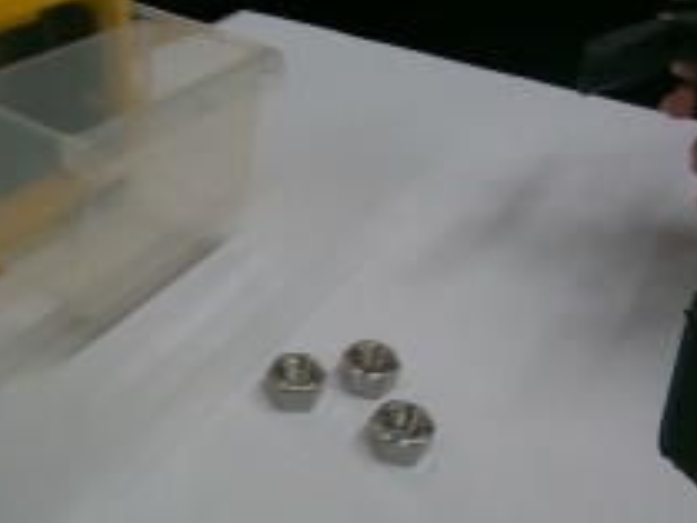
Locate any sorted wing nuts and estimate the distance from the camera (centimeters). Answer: I can't see the sorted wing nuts here.
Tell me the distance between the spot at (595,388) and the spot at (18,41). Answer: ~29.3 cm
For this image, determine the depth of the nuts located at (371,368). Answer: That's 30.2 cm.
